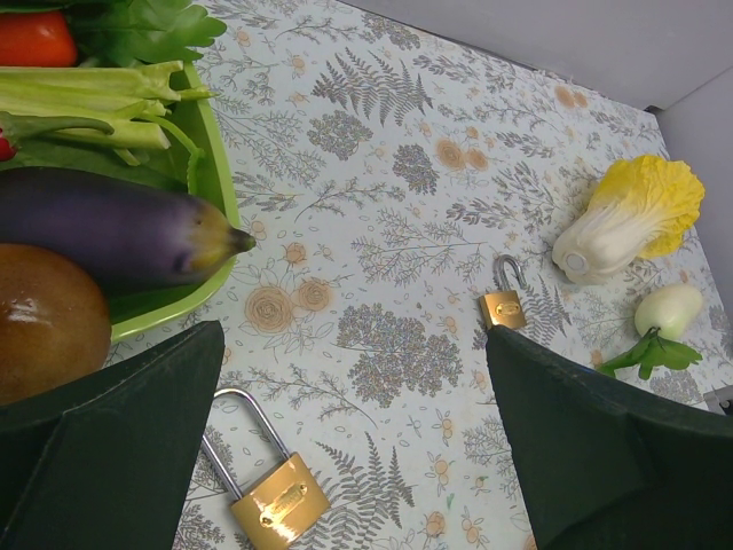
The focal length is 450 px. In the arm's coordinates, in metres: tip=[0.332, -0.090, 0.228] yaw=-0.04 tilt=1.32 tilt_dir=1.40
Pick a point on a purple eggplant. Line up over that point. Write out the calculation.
Purple eggplant: pixel (135, 235)
Going straight down, the gripper lands at: (219, 407)
Error right in the image ≈ -0.074 m
Error up in the image ≈ 0.067 m
Image right, in the arm's axes = (cos(yaw), sin(yaw)) = (cos(-0.04), sin(-0.04)) = (0.999, -0.040)
Image up, in the arm's axes = (-sin(yaw), cos(yaw)) = (0.040, 0.999)
Move = error right · image right + error up · image up = -0.074 · (0.999, -0.040) + 0.067 · (0.040, 0.999) = (-0.071, 0.070) m
New position = tip + move = (0.332, -0.090) + (-0.071, 0.070) = (0.261, -0.020) m
Distance to move = √((-0.071)² + 0.070²) = 0.100 m
Already lined up (within 0.02 m)? 0.100 ≥ 0.02, so no
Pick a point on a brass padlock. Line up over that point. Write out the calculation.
Brass padlock: pixel (499, 306)
Going straight down, the gripper lands at: (219, 407)
Error right in the image ≈ 0.259 m
Error up in the image ≈ 0.113 m
Image right, in the arm's axes = (cos(yaw), sin(yaw)) = (cos(-0.04), sin(-0.04)) = (0.999, -0.040)
Image up, in the arm's axes = (-sin(yaw), cos(yaw)) = (0.040, 0.999)
Move = error right · image right + error up · image up = 0.259 · (0.999, -0.040) + 0.113 · (0.040, 0.999) = (0.263, 0.103) m
New position = tip + move = (0.332, -0.090) + (0.263, 0.103) = (0.595, 0.013) m
Distance to move = √(0.263² + 0.103²) = 0.282 m
Already lined up (within 0.02 m)? 0.282 ≥ 0.02, so no
